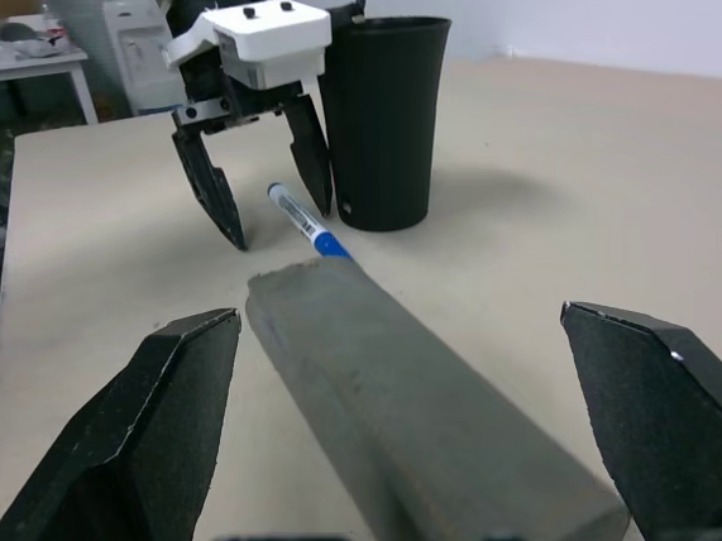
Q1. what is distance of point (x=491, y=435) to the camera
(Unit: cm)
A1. 13.3cm.

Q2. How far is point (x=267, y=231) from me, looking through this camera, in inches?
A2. The camera is 11.8in from point (x=267, y=231).

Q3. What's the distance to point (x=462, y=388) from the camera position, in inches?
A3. The camera is 5.8in from point (x=462, y=388).

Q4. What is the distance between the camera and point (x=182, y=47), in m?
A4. 0.245m.

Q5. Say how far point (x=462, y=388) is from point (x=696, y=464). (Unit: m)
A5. About 0.083m.

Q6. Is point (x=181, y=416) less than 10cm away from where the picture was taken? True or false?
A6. true

